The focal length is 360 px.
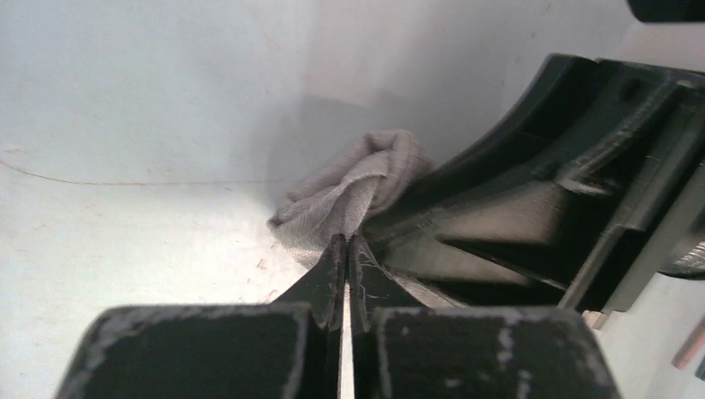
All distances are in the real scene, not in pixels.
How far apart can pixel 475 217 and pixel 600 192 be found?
40 millimetres

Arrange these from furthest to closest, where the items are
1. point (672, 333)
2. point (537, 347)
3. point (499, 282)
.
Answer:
1. point (672, 333)
2. point (499, 282)
3. point (537, 347)

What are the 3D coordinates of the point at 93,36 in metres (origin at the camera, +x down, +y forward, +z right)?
(-0.057, 0.121, -0.090)

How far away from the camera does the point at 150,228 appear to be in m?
0.147

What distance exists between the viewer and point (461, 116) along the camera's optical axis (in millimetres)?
191

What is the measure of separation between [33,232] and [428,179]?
15.7 centimetres

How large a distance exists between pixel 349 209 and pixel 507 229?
61mm

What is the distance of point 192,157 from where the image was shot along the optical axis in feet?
0.476

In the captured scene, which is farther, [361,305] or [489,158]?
[489,158]

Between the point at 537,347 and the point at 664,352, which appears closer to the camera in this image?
the point at 537,347

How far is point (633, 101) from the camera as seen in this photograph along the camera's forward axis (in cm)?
10.6

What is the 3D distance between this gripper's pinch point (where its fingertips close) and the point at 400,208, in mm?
26

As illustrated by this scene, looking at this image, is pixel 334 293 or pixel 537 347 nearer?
pixel 537 347

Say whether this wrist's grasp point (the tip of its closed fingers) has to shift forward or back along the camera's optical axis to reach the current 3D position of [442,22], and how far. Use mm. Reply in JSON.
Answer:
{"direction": "forward", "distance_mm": 21}

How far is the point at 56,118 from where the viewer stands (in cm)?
12.4

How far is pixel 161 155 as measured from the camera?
14.0 cm

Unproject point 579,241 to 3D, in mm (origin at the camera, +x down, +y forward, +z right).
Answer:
(14, 125, 79)

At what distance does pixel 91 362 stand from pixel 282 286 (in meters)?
0.152

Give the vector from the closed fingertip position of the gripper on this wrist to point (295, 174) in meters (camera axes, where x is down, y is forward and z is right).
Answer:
(-0.030, 0.015, -0.025)

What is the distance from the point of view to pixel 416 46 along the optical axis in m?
0.169

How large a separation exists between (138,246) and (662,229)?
0.192 meters

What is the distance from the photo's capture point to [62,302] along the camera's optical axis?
14.2cm

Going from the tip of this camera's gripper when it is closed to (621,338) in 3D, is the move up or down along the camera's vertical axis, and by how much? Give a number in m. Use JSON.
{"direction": "down", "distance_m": 0.116}

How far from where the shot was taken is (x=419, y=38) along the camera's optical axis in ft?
0.551

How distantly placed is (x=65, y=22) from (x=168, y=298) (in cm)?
11.1

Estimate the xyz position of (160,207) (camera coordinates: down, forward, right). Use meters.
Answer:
(0.003, 0.146, -0.080)

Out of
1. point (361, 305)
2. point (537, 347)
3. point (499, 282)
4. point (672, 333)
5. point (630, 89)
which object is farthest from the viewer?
point (672, 333)
